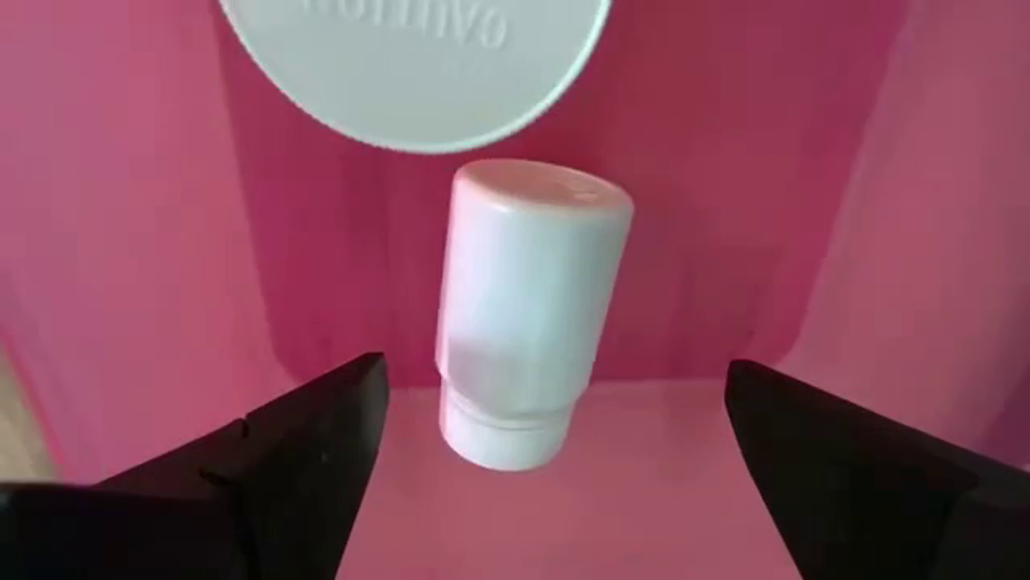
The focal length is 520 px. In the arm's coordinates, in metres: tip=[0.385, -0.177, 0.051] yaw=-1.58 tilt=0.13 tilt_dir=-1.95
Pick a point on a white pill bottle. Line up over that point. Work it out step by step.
White pill bottle: at (523, 306)
Going straight down, the gripper lands at: (561, 371)
Gap right in the picture ≈ -0.008 m
Gap up in the picture ≈ 0.016 m
Picture right, in the arm's axes = (cos(yaw), sin(yaw)) = (cos(-1.58), sin(-1.58)) = (-0.009, -1.000)
Picture up, in the arm's axes = (-sin(yaw), cos(yaw)) = (1.000, -0.009)
Move = gap right × picture right + gap up × picture up = -0.008 × (-0.009, -1.000) + 0.016 × (1.000, -0.009) = (0.016, 0.008) m
Goal = tip + move = (0.385, -0.177) + (0.016, 0.008) = (0.401, -0.169) m
Distance to move = √(0.016² + 0.008²) = 0.018 m
Lined up already (within 0.02 m)? 0.018 < 0.02, so yes
